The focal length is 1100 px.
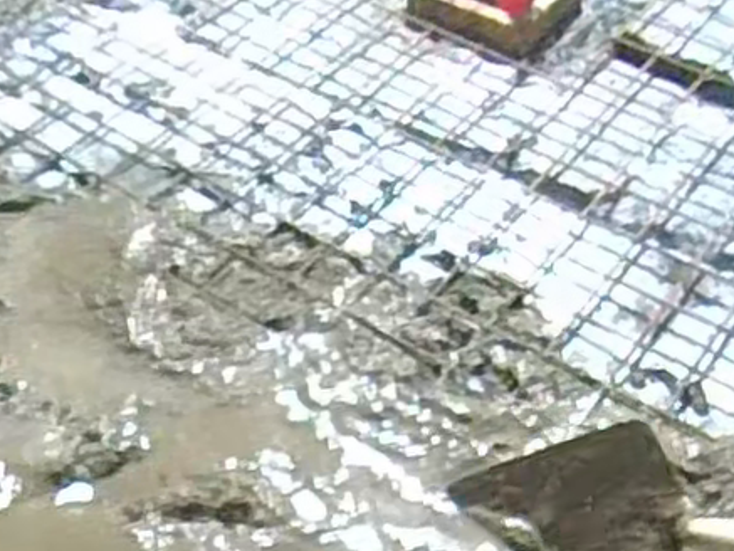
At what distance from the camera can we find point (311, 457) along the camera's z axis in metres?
0.810

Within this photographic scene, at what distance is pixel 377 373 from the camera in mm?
875

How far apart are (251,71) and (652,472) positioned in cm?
65.2

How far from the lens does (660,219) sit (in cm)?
102.1

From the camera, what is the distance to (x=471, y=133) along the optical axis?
1.108 metres

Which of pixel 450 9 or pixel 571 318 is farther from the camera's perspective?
pixel 450 9

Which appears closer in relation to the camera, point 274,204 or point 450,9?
point 274,204

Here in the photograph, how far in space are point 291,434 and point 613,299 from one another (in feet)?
1.022

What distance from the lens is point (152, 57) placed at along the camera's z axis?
3.929ft

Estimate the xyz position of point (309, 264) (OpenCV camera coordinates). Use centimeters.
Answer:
(-4.9, -0.9, 96.7)

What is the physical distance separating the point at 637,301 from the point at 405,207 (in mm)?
232

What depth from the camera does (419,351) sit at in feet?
2.923

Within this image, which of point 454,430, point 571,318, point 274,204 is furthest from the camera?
point 274,204

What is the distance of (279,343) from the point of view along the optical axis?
893mm

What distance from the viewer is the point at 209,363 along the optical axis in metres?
0.878

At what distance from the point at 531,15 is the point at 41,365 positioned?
0.665 metres

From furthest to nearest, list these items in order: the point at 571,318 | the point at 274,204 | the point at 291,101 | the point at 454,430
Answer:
the point at 291,101, the point at 274,204, the point at 571,318, the point at 454,430

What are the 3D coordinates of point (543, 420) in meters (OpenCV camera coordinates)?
(0.134, 0.111, 0.834)

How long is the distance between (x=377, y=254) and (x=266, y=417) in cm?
20.5

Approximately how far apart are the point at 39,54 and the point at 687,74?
0.693 meters

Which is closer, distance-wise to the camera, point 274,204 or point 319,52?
point 274,204

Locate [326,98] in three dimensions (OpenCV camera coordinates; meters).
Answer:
(-0.041, -0.184, 1.154)

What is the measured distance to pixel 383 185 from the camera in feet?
3.448
